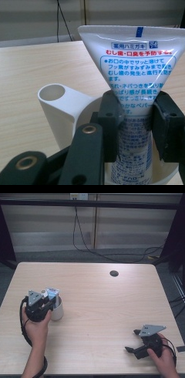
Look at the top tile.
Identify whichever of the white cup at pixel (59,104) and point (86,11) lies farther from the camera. point (86,11)
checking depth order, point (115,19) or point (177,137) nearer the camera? point (177,137)
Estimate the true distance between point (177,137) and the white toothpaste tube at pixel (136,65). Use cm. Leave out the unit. 3.8
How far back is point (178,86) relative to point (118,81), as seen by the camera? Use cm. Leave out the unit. 20.6
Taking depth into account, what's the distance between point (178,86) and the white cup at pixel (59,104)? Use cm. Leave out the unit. 24.0
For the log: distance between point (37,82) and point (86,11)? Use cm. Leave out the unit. 119.1
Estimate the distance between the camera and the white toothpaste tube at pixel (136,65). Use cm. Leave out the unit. 7.9
